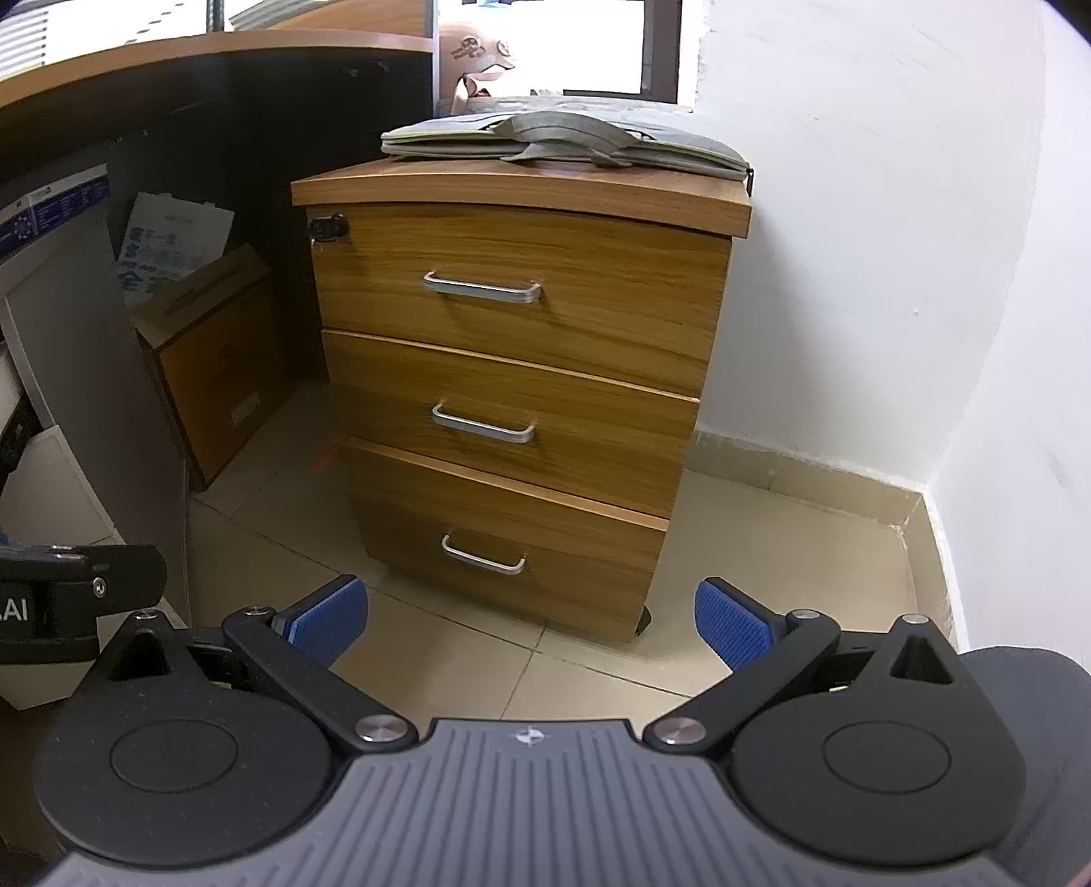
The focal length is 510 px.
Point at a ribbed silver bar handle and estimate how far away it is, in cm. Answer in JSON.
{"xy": [441, 417], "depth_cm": 48.7}
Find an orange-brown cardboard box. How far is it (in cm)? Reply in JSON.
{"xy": [210, 337], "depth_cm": 82.9}
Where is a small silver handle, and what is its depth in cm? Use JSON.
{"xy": [456, 288], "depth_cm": 40.0}
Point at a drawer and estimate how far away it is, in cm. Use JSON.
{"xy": [626, 297], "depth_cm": 37.6}
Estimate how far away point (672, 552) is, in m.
0.813
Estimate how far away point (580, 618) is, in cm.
61.5
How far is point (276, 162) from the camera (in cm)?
83.6
